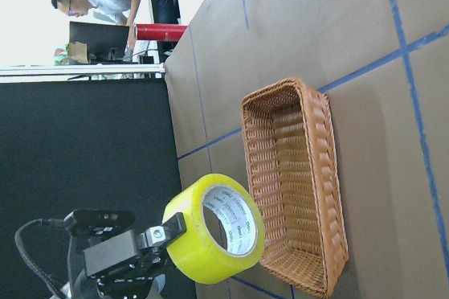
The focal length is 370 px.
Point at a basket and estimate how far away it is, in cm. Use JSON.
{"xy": [287, 132], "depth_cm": 71.8}
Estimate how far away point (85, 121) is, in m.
1.429
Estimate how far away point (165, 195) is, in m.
1.505
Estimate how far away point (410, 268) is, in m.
0.491
